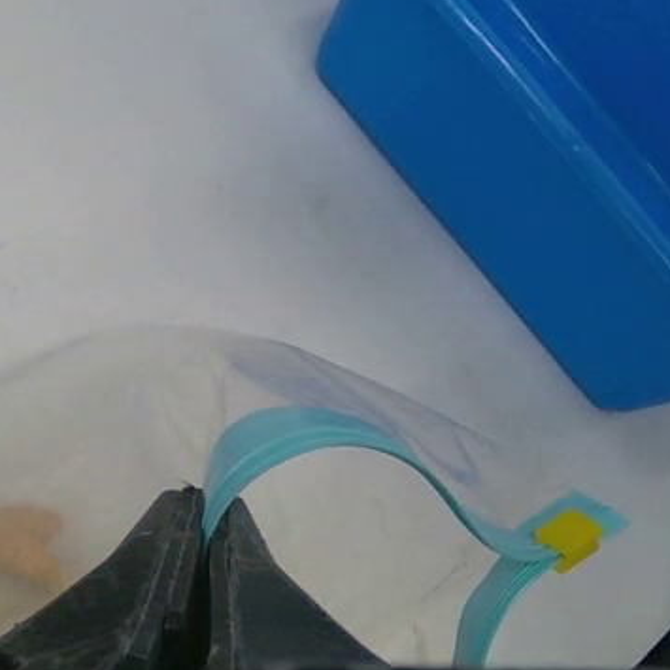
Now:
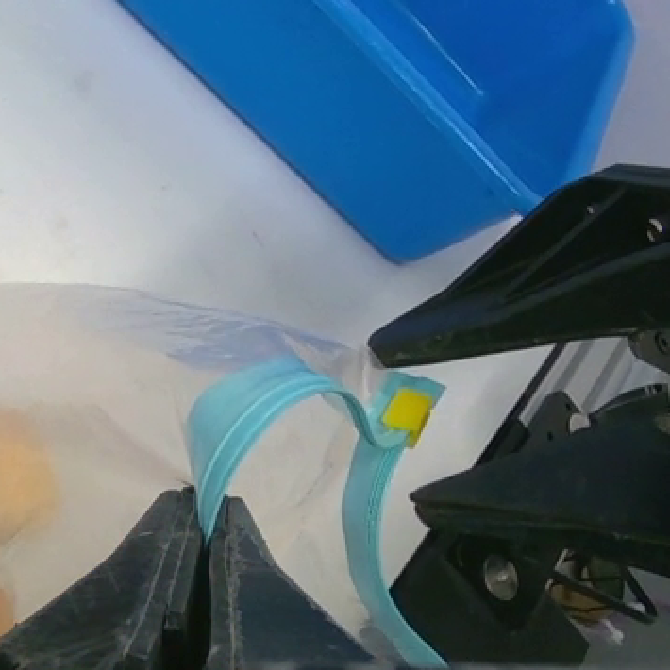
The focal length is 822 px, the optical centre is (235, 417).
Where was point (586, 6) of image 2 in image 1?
out of view
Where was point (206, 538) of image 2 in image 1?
on the gripper
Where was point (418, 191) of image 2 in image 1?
[642, 346]
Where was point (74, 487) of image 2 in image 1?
hidden
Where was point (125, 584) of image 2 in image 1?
on the gripper
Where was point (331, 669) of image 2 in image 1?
on the gripper
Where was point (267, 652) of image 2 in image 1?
on the gripper
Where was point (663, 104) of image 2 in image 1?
out of view
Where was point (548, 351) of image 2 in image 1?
out of view
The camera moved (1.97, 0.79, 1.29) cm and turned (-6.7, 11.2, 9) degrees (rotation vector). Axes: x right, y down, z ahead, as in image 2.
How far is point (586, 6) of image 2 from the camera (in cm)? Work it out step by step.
In image 1: out of view, so can't triangulate
Depth ≈ 63.6 cm
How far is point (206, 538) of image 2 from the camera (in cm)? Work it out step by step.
In image 1: it moves with the camera, so can't triangulate
Depth ≈ 12.6 cm
